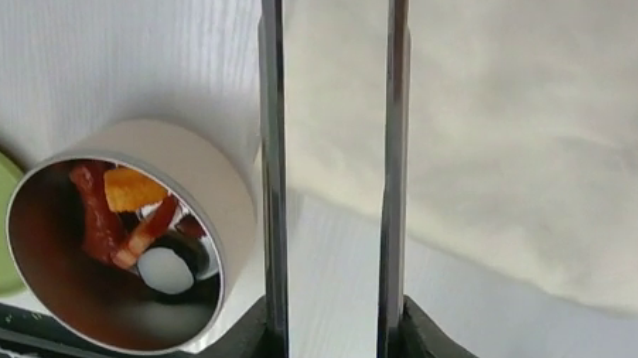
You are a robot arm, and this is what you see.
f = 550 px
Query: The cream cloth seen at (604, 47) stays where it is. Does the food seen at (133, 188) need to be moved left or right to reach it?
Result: Right
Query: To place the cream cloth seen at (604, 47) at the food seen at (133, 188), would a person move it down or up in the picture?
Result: Down
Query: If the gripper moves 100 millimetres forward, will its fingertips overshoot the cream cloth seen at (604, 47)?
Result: No
